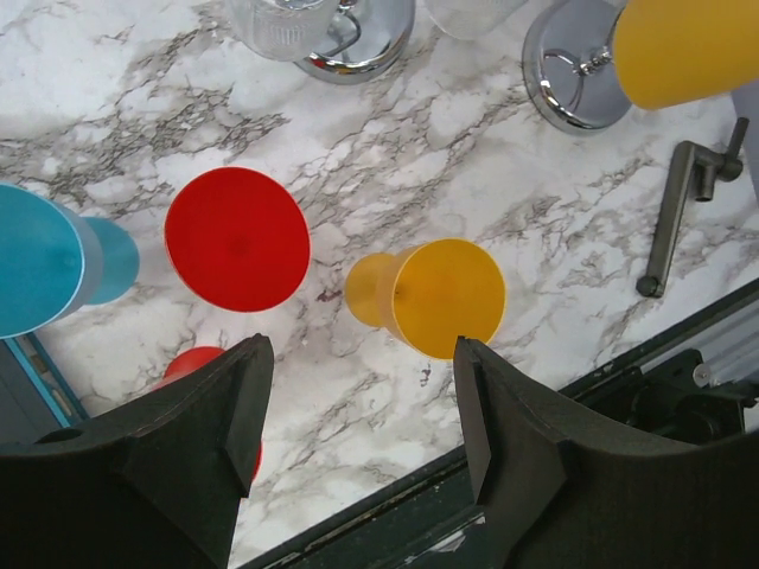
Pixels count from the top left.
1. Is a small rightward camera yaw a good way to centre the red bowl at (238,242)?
No
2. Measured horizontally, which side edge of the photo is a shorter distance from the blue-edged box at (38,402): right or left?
Left
